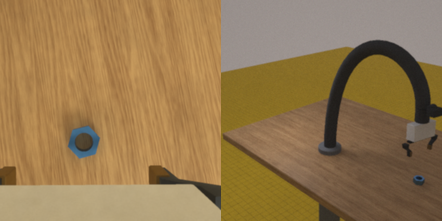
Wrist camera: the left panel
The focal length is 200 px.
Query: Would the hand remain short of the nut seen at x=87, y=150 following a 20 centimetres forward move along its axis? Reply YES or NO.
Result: NO
